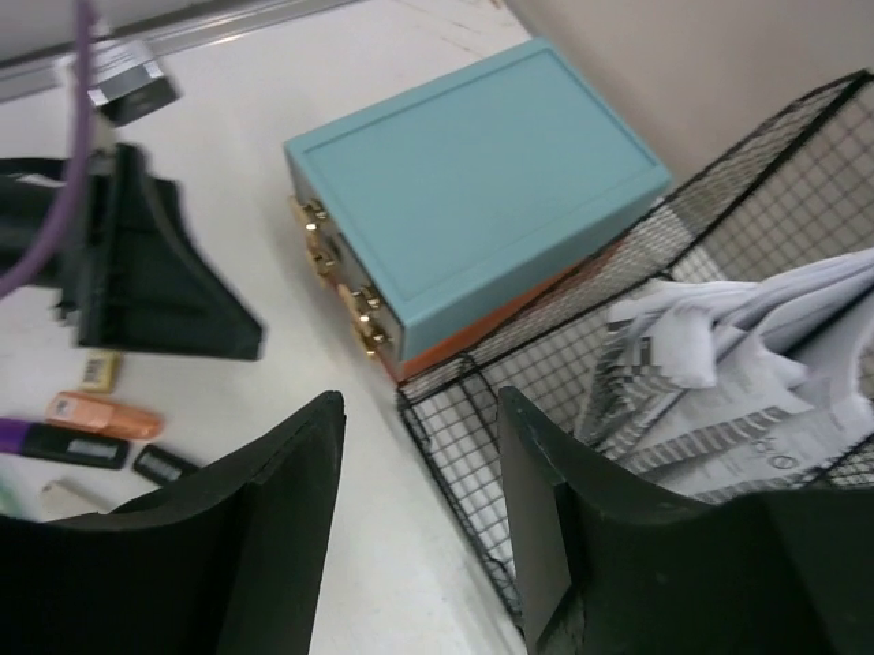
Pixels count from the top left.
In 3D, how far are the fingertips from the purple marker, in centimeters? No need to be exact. 40 centimeters
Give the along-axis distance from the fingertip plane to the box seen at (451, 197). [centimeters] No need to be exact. 22 centimeters
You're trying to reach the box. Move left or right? right
